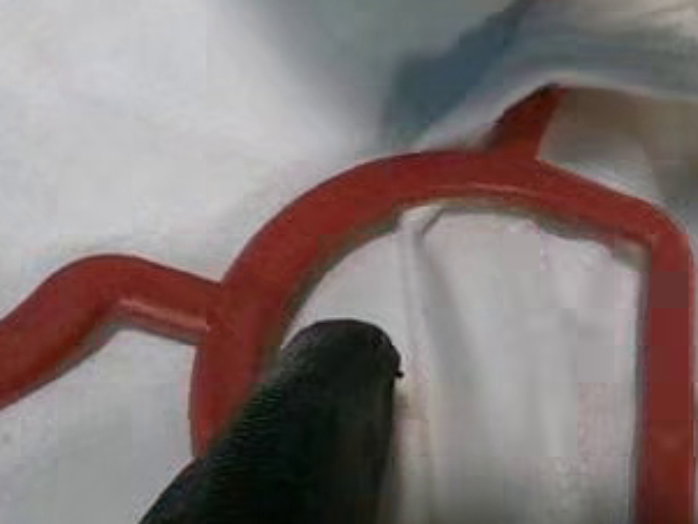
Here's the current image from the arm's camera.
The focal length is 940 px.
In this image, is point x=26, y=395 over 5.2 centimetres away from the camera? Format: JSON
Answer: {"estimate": true}
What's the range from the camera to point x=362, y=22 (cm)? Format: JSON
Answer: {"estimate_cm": 14.9}
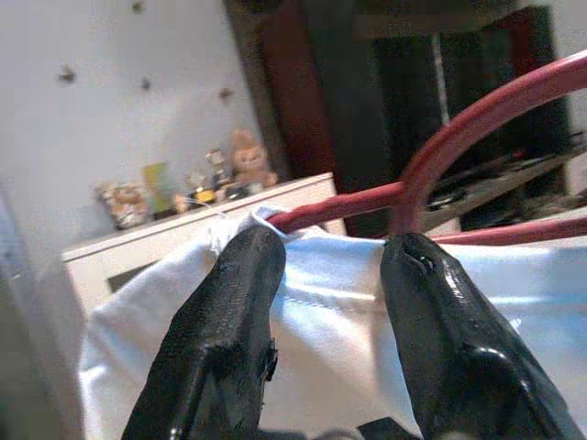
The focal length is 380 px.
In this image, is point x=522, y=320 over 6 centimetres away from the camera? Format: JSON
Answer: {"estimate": true}
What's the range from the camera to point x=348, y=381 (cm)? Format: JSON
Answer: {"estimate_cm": 10.3}
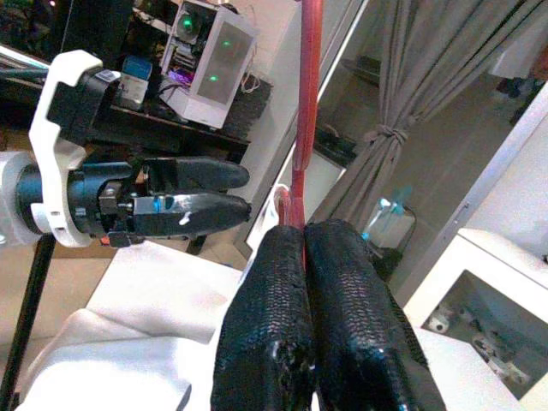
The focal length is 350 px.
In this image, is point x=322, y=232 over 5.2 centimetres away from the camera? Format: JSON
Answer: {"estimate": true}
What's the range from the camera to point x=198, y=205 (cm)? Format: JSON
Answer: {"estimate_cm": 19.2}
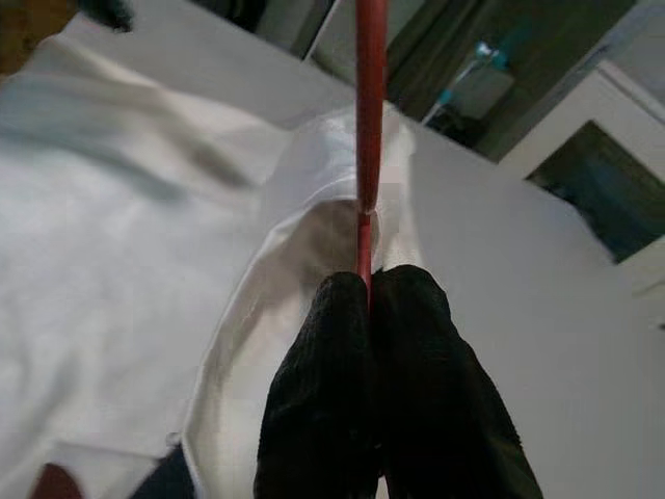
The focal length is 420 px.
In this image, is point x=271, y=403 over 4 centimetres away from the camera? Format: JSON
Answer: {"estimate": true}
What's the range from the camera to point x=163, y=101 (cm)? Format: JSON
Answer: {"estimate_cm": 26.9}
